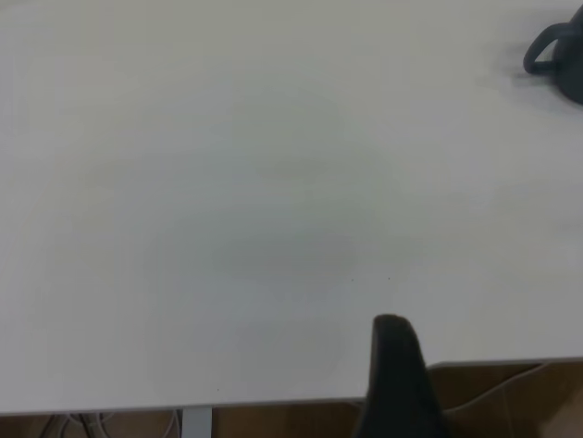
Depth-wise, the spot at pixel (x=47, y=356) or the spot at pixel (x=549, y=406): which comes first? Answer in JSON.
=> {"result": "spot at pixel (x=47, y=356)"}
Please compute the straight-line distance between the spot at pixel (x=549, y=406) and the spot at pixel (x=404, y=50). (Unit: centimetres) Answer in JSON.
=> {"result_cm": 119.7}
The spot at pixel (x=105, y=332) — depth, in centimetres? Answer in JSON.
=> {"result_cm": 46.6}
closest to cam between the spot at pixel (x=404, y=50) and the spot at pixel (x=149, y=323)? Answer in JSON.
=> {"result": "spot at pixel (x=149, y=323)"}
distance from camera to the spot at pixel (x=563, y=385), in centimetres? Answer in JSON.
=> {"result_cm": 146.3}
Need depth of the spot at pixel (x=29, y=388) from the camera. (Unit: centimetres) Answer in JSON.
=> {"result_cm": 44.7}
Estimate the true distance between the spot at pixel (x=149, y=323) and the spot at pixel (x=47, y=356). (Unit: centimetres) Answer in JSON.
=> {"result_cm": 8.2}
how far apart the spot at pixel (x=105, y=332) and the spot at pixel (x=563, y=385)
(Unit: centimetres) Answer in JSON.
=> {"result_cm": 135.3}
